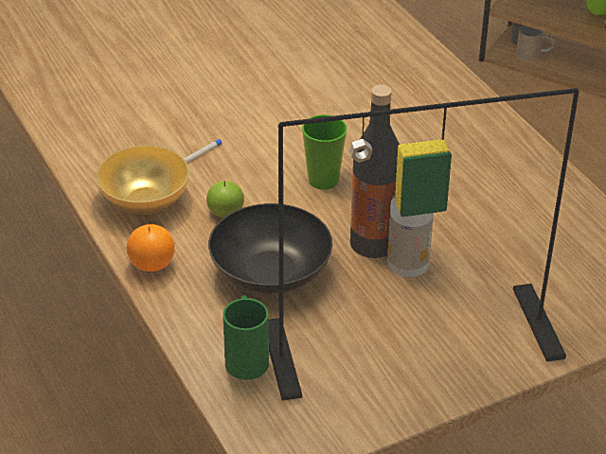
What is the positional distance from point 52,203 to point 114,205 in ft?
3.822

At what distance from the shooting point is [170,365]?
6.759ft

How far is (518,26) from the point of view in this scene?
390.7cm

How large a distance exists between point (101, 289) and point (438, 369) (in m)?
1.310

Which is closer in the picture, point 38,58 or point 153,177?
point 153,177

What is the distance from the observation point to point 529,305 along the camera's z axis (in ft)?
7.028

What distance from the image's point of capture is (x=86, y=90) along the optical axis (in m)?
2.589

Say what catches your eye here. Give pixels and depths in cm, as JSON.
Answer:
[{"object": "bowl", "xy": [143, 179], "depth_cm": 237.4}, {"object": "cup", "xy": [324, 151], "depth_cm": 230.8}]

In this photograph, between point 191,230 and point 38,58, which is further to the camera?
point 38,58

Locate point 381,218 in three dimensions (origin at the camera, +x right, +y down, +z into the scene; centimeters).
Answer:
(12.2, -1.4, 218.6)

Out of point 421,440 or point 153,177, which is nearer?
point 421,440

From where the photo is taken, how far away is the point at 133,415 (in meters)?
2.895

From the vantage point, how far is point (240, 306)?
2.023 meters

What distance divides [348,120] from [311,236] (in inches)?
14.19

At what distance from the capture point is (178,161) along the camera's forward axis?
2348mm

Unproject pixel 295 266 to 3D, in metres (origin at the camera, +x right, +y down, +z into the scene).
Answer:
(-0.011, 0.063, 2.217)

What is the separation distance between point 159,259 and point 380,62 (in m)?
0.717

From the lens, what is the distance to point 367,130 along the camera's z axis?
2.114m
